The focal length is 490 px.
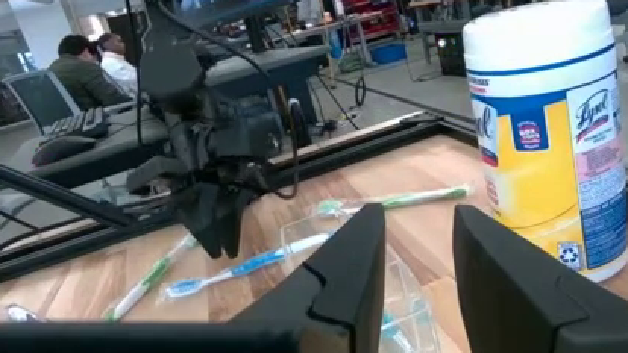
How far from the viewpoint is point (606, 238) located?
354 millimetres

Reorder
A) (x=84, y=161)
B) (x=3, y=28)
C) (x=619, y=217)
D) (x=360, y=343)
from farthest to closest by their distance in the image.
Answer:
(x=3, y=28)
(x=84, y=161)
(x=619, y=217)
(x=360, y=343)

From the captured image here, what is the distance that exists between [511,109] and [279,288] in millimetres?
307

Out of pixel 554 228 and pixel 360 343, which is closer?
pixel 360 343

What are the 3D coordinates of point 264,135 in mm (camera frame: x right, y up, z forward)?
(-54, 47, 564)

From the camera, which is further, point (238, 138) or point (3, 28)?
point (3, 28)

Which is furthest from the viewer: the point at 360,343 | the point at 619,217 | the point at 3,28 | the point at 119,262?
the point at 3,28

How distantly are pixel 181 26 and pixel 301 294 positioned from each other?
0.616 metres

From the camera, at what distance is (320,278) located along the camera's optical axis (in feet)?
0.236

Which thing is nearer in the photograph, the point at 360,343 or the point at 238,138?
the point at 360,343

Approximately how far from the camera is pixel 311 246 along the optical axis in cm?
56.8

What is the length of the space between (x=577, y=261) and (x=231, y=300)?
12.71 inches

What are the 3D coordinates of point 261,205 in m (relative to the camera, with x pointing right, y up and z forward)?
(-0.073, -0.040, 0.726)

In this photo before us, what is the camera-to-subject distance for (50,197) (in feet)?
2.323

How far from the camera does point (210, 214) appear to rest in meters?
0.540

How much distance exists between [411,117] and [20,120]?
19.652 feet

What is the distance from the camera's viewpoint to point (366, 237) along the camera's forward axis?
87mm

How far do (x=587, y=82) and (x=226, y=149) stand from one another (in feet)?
1.210

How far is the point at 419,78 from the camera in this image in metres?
5.532

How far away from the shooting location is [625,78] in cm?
371.9

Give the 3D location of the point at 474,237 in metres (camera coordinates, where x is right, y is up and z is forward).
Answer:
(0.028, -0.011, 0.086)

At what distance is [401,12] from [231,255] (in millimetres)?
5897

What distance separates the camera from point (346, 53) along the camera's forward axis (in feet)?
19.856
